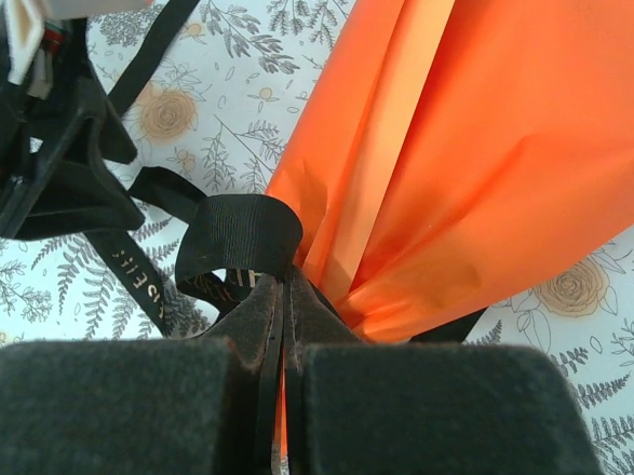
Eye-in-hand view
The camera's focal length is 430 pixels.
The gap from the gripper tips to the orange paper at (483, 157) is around one hundred thirty-seven millimetres.
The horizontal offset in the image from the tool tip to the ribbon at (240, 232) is seventeen millimetres left.
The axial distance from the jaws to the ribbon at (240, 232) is sixteen millimetres.
